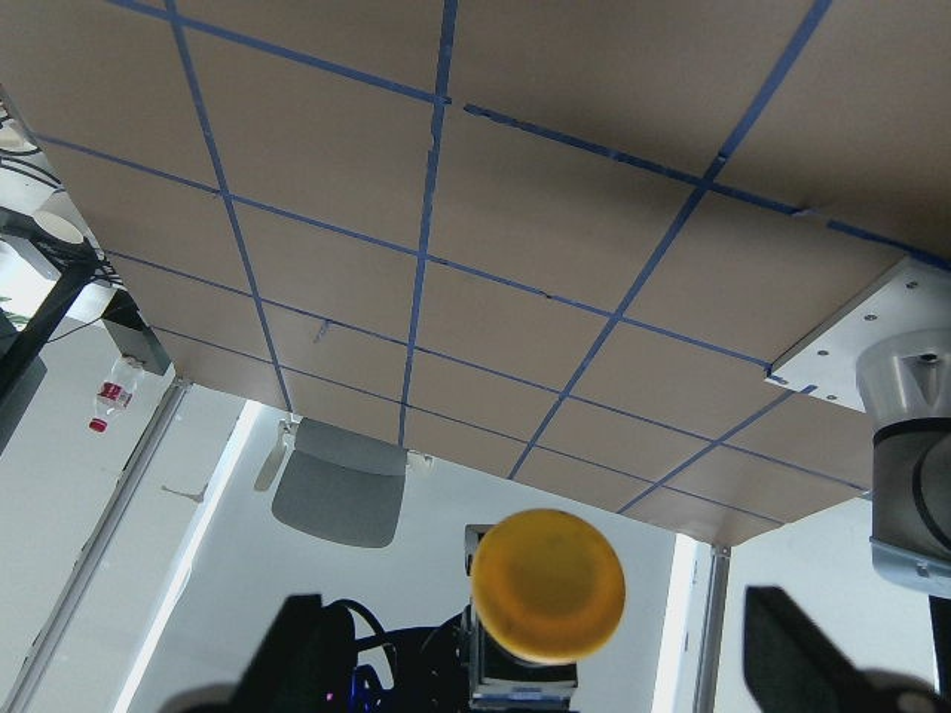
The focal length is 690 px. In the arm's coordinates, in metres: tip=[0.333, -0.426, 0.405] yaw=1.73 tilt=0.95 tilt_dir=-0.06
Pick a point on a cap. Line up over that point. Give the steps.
Cap: at (549, 581)
Spot straight below the gripper: above the image
Gap right in the image ≈ 0.003 m
Gap up in the image ≈ -0.020 m
Image right, in the arm's axes = (cos(yaw), sin(yaw)) = (cos(1.73), sin(1.73)) = (-0.159, 0.987)
Image up, in the arm's axes = (-sin(yaw), cos(yaw)) = (-0.987, -0.159)
Move = gap right × image right + gap up × image up = 0.003 × (-0.159, 0.987) + (-0.020) × (-0.987, -0.159) = (0.019, 0.006) m
New position = tip + move = (0.333, -0.426) + (0.019, 0.006) = (0.352, -0.420) m
Length of the move = √(0.019² + 0.006²) = 0.01992 m
Already lined up (within 0.02 m)? 0.01992 < 0.02, so yes
